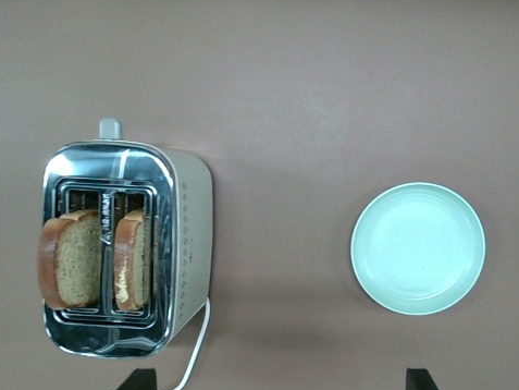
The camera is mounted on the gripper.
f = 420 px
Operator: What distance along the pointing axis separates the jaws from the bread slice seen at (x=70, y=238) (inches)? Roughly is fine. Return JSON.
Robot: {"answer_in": 11}
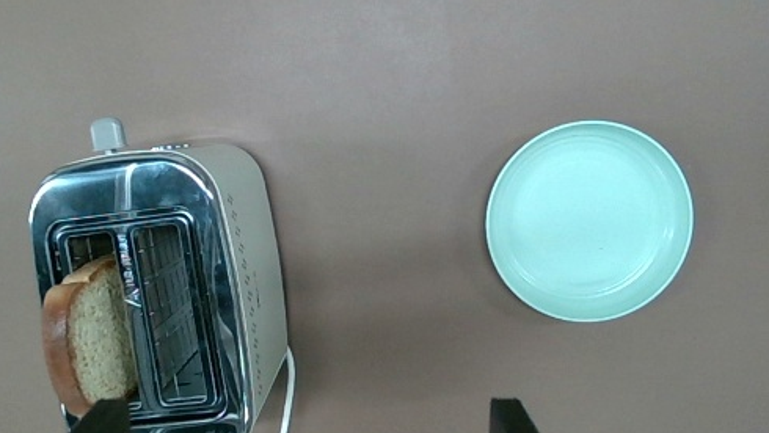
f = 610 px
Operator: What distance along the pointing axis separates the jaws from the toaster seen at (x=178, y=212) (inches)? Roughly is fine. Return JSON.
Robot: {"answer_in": 11}
